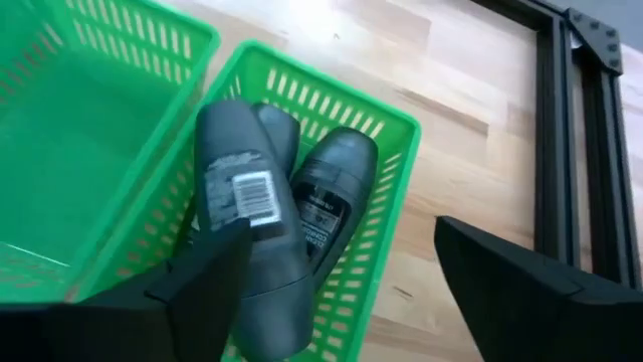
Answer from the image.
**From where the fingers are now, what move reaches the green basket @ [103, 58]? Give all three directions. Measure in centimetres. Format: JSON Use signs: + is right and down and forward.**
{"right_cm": -15.2, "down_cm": -5.6, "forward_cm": 12.8}

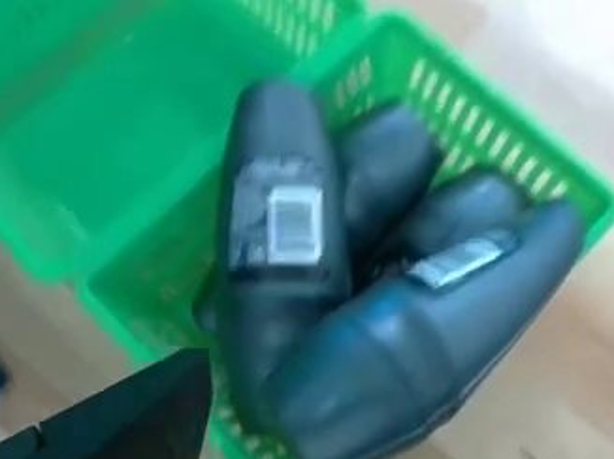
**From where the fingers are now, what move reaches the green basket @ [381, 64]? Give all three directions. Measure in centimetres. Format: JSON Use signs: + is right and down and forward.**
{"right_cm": -0.8, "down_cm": -5.0, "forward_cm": 15.6}

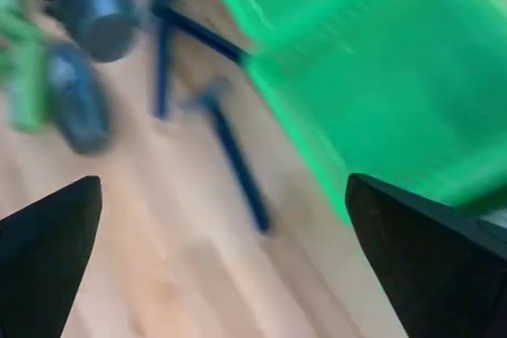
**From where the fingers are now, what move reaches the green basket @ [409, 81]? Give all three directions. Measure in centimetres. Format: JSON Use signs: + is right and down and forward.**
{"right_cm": 12.1, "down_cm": -0.6, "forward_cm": 13.1}

